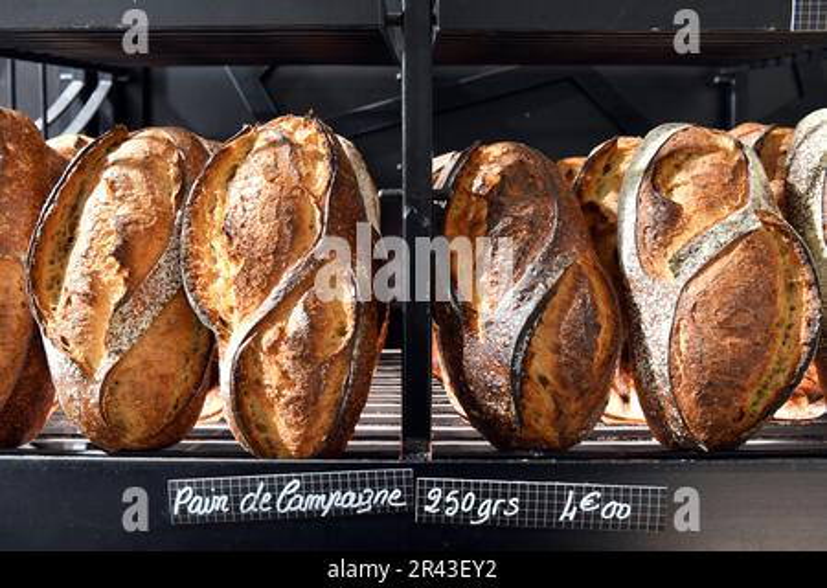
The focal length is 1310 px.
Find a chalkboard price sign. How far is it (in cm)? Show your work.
Pixel: (541, 504)
Edge pixels: (418, 500), (664, 509)
Size in the image = √((664 − 418)² + (509 − 500)²) = 246 px
True size ≈ 17.1 cm
Distance = focal length × true size / size in the image = 1310 × 17.1 / 246 = 91.1 cm
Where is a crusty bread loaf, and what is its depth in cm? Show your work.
Pixel: (278, 293)
Edge pixels: (274, 120), (300, 454)
Size in the image = √((300 − 274)² + (454 − 120)²) = 335 px
True size ≈ 23.9 cm
Distance = focal length × true size / size in the image = 1310 × 23.9 / 335 = 93.5 cm
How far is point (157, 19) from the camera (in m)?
0.92
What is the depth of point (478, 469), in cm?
90.8
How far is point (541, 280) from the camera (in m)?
0.94
